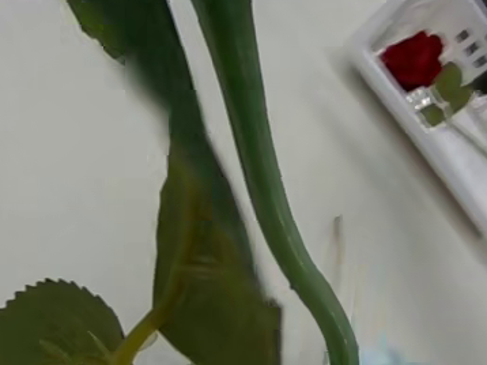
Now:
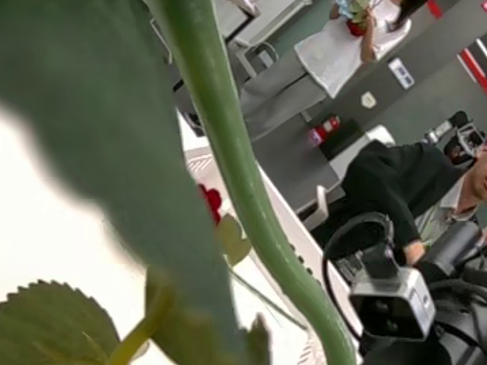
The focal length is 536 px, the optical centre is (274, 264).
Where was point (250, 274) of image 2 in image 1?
[467, 125]
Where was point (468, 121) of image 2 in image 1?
out of view
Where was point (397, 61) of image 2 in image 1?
out of view
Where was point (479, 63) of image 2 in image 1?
out of view
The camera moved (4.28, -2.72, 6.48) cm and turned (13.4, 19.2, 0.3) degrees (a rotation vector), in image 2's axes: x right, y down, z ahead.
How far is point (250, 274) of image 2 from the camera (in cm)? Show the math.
Same point in image 1: (467, 125)
Lens distortion: small
With the camera's turn undone = (467, 125) rotated by (-13.4, -19.2, -0.3) degrees = (276, 258)
Disparity in x = 276 - 250 = 26 px
Pixels from centre = 276 - 274 = 2 px
Depth = (focal length · move right - pixels from centre · move ahead) / disparity = (536 · 4.28 - 2 · 6.48) / 26 = (2294.08 - 12.96) / 26 = 2281.12 / 26 = 87.7 cm
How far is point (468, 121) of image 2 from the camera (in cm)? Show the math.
Same point in image 1: out of view, so can't triangulate
Estimated depth ≈ 440.1 cm
